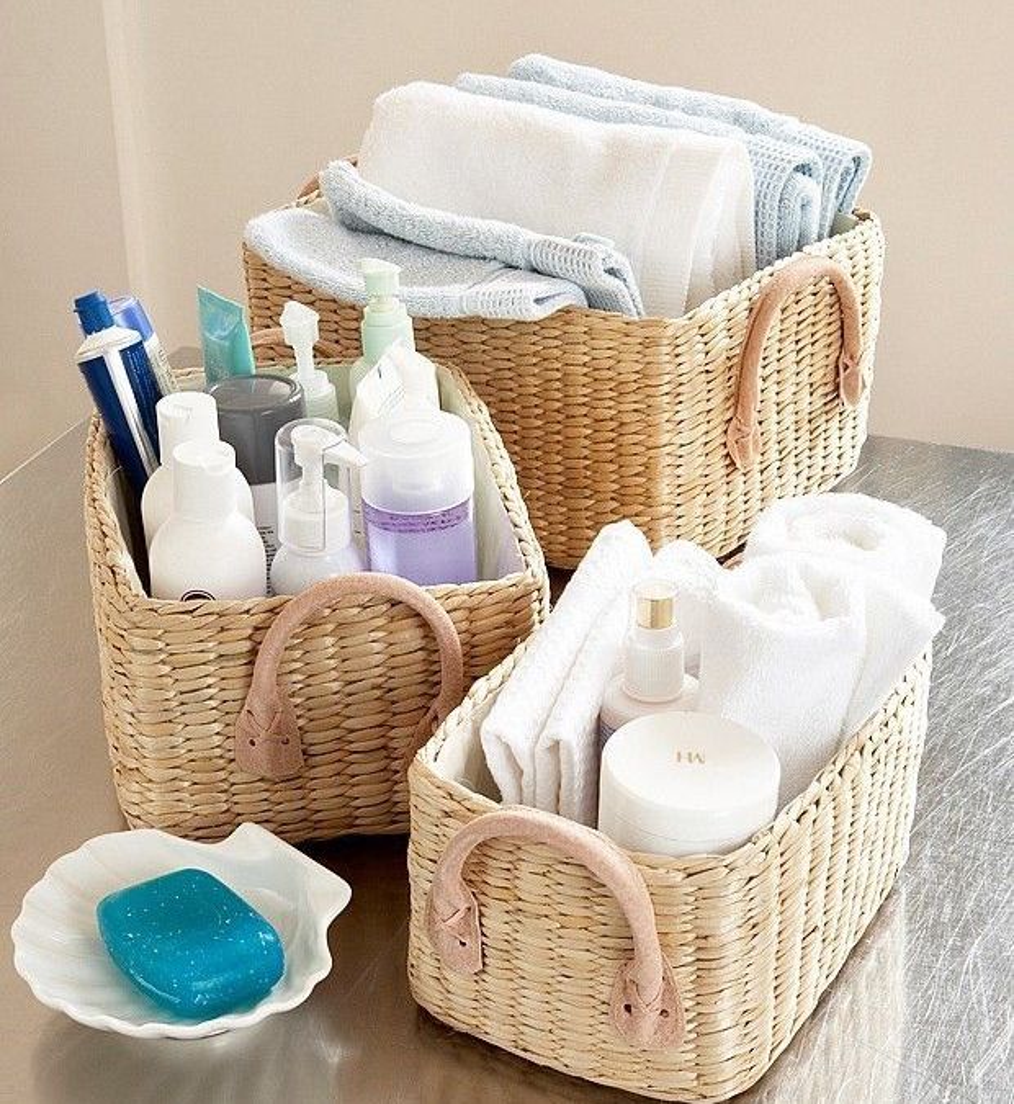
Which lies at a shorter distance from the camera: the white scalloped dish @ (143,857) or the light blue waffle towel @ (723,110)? Pretty sure it's the white scalloped dish.
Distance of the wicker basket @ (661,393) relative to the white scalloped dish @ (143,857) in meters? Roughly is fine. It's about 0.4 meters.
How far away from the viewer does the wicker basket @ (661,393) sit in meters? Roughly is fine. About 1.5 meters from the camera.
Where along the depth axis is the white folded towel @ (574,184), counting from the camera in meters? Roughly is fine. That's 1.5 meters.
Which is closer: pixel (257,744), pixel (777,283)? That would be pixel (257,744).
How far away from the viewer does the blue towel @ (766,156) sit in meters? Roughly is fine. I'd say 1.6 meters.
